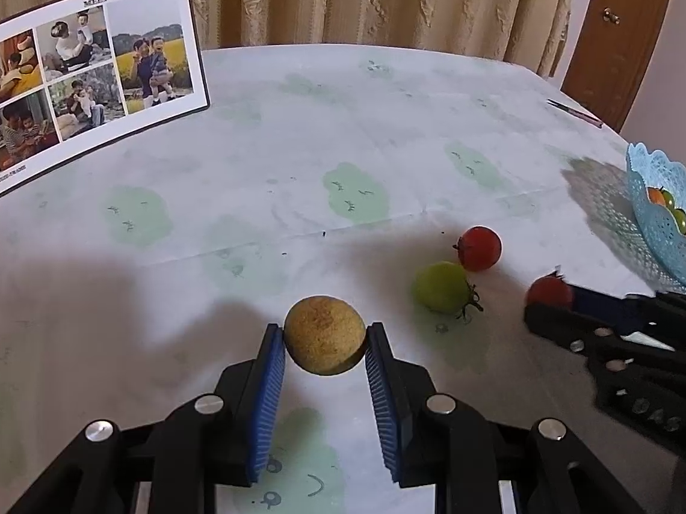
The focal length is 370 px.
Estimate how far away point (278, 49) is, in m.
0.405
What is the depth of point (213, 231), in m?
0.221
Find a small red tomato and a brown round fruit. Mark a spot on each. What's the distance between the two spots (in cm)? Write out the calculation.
Small red tomato: pixel (480, 246), depth: about 20.7 cm
Brown round fruit: pixel (323, 327), depth: about 11.3 cm
Gap across the image: about 9.7 cm
Depth gap = 20.7 - 11.3 = 9.4 cm
Distance = sqrt(gap across the image^2 + depth gap^2) = sqrt(9.7^2 + 9.4^2) = 13.5 cm
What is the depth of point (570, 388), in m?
0.162
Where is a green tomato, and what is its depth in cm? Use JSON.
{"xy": [440, 287], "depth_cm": 18.5}
